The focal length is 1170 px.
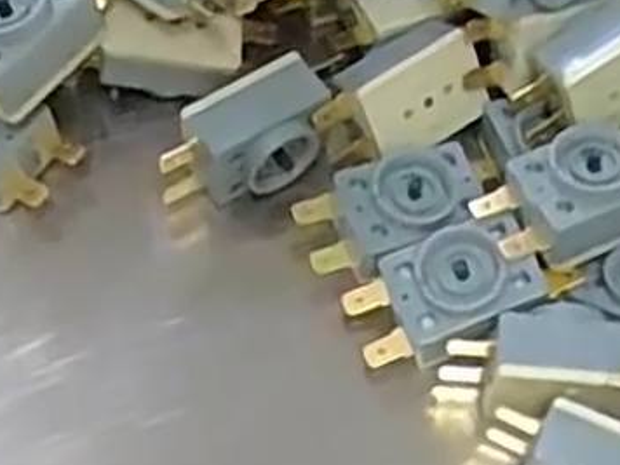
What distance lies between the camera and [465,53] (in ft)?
1.016

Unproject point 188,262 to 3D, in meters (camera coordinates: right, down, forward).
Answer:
(-0.032, 0.008, 0.313)

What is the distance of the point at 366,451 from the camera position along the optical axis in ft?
0.943

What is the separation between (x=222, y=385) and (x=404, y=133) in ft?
0.268

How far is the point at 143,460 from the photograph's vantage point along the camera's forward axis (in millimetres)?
281

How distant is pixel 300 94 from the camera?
30.4cm

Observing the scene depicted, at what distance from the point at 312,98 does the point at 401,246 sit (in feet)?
0.154

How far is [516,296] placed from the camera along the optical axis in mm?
282

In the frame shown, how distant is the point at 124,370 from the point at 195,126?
63 millimetres

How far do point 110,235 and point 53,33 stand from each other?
0.056m

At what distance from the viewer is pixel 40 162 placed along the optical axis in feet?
1.022

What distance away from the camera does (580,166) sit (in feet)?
0.919

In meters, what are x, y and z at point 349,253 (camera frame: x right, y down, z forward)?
(0.010, 0.005, 0.297)

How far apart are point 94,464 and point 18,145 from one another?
3.29 inches

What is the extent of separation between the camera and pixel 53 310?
30.4 cm

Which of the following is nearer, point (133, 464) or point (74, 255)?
point (133, 464)

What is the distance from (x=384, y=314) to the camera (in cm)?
29.6

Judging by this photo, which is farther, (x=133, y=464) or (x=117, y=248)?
(x=117, y=248)

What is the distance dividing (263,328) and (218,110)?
0.057 m

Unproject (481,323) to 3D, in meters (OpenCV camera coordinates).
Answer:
(0.041, 0.022, 0.279)
